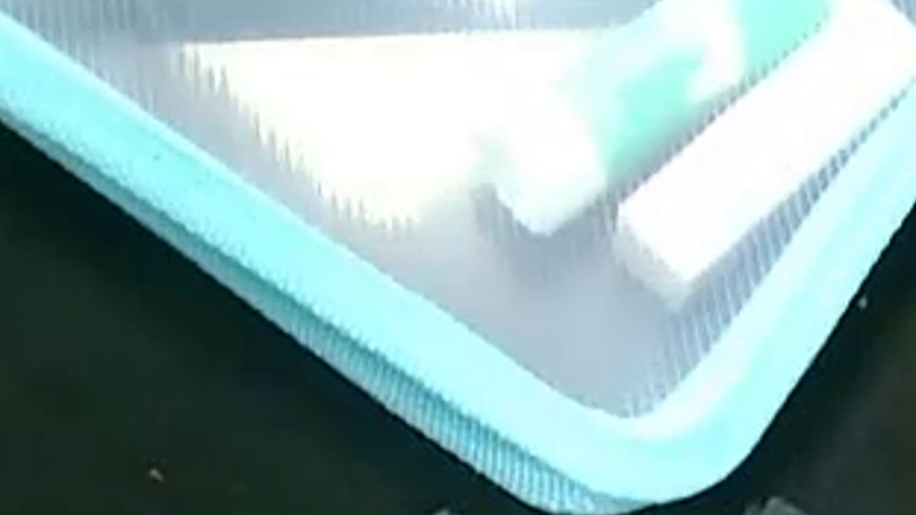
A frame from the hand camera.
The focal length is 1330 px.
the white stick width, estimated: 0.019 metres
sensor-to-green-and-white tube distance: 0.233 metres
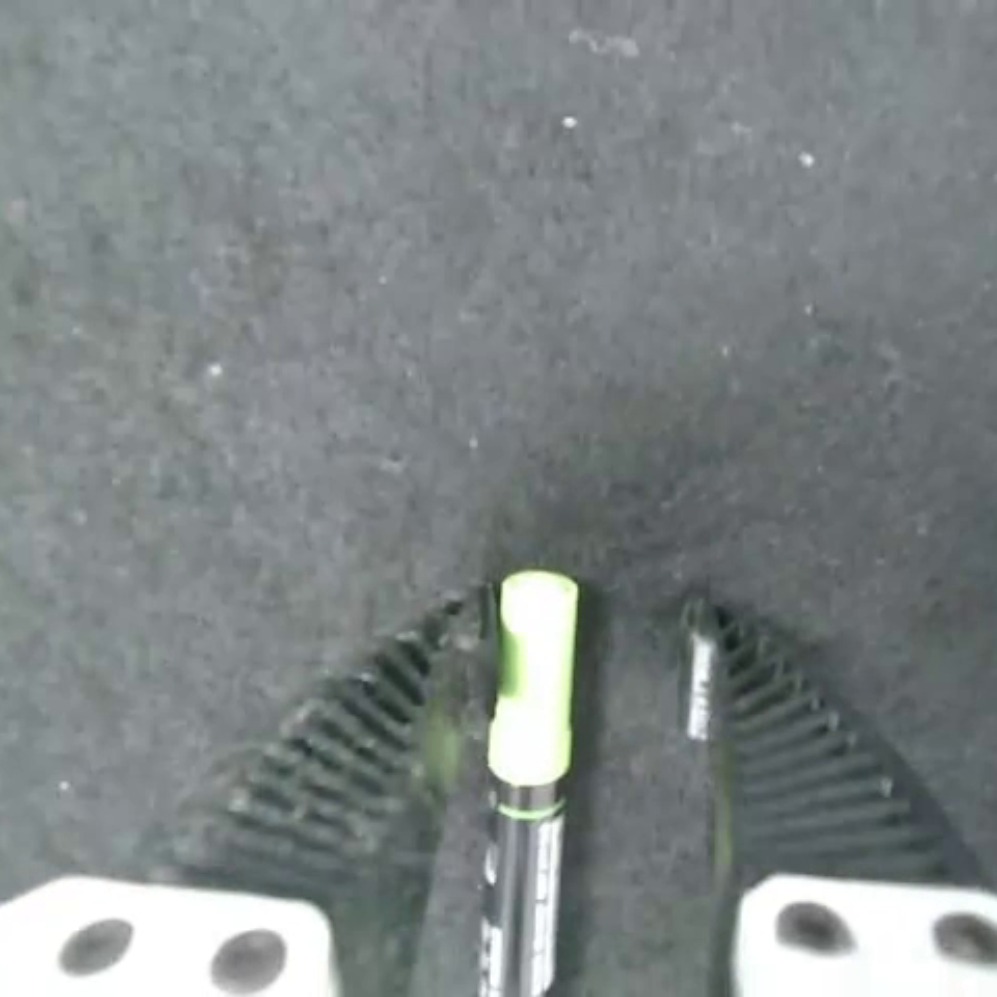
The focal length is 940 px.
sensor-to-lime-green cap distance: 0.117 metres
